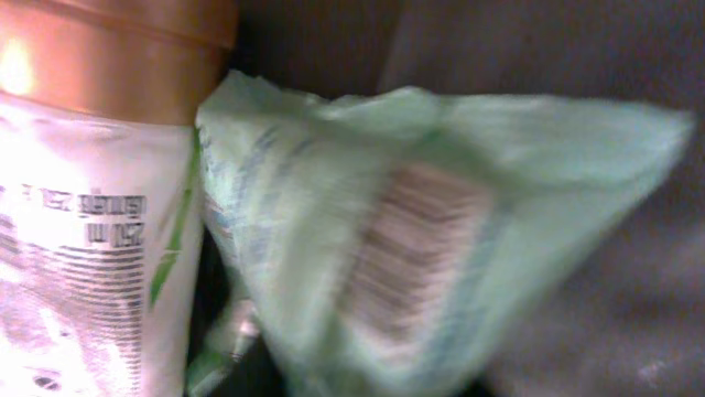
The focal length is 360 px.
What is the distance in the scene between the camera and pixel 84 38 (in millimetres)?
61

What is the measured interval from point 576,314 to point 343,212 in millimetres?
68

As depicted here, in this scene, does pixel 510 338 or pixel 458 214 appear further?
pixel 510 338

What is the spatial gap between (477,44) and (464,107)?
15 mm

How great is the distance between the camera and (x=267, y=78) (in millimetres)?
96

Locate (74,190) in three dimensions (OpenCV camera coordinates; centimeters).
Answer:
(-5.4, -0.2, 6.8)

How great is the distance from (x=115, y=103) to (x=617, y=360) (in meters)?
0.129

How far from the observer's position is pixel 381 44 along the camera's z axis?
88 mm

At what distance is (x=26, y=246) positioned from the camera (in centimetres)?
7.4

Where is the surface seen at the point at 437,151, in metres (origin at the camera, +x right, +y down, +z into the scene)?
(0.019, -0.011, 0.080)

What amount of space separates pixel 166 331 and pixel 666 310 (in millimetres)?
124

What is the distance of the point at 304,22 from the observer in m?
0.091

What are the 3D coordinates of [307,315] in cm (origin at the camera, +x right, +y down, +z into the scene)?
(-0.9, 2.2, 6.8)

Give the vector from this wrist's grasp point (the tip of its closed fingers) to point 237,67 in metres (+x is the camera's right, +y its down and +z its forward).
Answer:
(-0.031, -0.070, 0.003)

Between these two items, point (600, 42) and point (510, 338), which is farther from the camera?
point (510, 338)

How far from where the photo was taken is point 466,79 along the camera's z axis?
8.5cm

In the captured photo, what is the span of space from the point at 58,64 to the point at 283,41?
0.160ft

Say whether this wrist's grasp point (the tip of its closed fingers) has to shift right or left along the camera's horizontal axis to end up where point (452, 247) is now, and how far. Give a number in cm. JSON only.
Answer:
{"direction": "right", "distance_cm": 2.0}

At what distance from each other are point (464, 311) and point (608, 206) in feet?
0.138

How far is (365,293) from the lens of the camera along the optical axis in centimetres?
6.8

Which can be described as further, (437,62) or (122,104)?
(437,62)

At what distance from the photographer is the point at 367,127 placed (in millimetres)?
85

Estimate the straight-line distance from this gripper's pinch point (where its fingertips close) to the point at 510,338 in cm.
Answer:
4.4

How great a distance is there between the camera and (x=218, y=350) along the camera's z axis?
0.107m
